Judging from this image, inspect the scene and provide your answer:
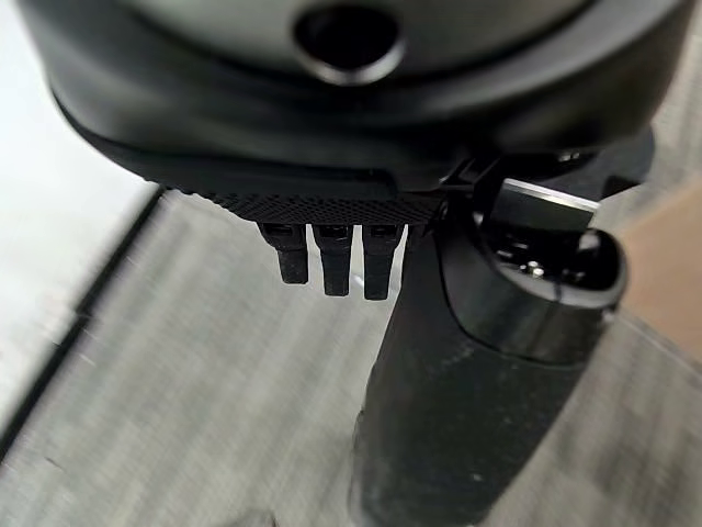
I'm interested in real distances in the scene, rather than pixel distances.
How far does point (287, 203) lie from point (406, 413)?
0.054m

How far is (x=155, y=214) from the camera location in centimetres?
68.0

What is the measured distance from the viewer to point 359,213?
80 mm

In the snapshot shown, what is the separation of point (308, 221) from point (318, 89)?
4.6 centimetres

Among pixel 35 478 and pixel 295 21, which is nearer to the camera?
pixel 295 21

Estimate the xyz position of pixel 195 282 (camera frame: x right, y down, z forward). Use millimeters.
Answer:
(-329, 12, 642)

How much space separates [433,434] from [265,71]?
7.1 centimetres

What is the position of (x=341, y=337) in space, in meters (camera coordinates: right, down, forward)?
(-0.046, 0.111, 0.607)

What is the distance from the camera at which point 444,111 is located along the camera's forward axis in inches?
1.81

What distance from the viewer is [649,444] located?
53.7cm

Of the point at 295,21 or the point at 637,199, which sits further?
the point at 637,199

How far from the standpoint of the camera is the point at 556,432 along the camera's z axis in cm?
54.9

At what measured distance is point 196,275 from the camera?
646 millimetres

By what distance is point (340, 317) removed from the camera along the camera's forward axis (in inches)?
24.23

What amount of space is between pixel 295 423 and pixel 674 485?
622mm

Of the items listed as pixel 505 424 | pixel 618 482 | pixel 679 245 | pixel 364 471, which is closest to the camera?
pixel 505 424

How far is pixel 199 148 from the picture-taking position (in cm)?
5.4

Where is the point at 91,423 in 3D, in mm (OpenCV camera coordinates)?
(-489, 260, 590)

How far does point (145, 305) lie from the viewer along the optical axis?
63.5 cm

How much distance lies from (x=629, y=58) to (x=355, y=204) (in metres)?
0.050

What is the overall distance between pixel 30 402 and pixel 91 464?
0.525 feet

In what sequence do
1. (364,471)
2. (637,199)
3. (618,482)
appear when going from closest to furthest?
(364,471) → (618,482) → (637,199)

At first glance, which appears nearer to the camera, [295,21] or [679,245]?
[295,21]
